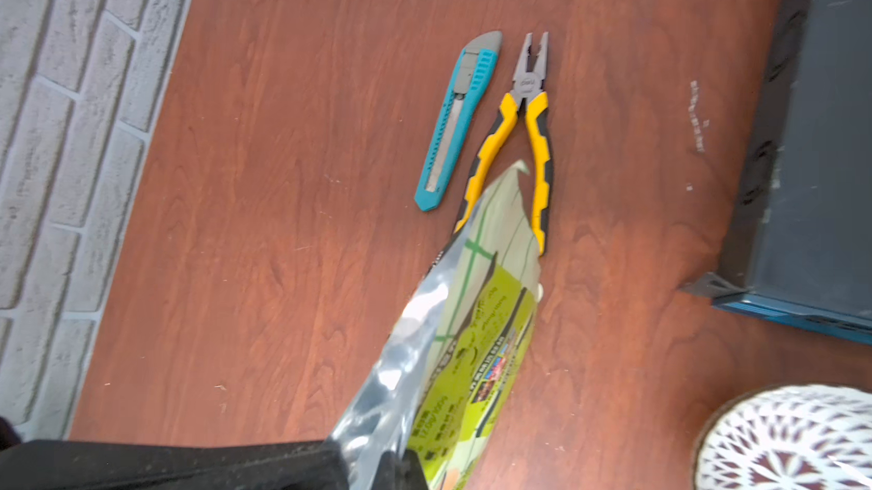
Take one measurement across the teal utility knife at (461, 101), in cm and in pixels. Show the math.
True span ≈ 16.3 cm
Edge pixels: (419, 206), (489, 32)
Span in the image = √((489 - 419)² + (206 - 32)²) = 188 px
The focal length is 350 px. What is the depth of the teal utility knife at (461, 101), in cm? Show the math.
Depth = focal length · true span / span in the image = 350 · 16.3 / 188 = 30.3 cm
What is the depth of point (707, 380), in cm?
23.3
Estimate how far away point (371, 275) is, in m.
0.340
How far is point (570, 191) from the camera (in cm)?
28.4
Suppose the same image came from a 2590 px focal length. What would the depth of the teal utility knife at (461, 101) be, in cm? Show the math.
Depth = focal length · true span / span in the image = 2590 · 16.3 / 188 = 224.6 cm
